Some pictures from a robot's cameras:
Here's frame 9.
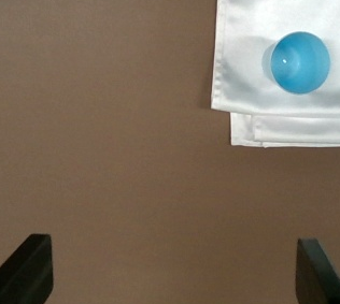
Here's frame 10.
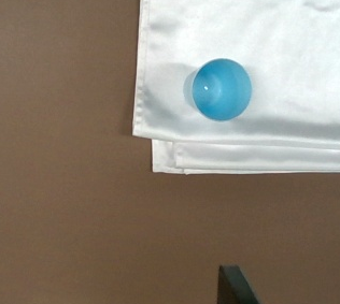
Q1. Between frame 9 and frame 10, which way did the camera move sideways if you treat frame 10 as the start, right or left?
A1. left

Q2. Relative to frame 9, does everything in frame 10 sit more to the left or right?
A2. left

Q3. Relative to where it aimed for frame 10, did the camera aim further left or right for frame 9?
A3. left

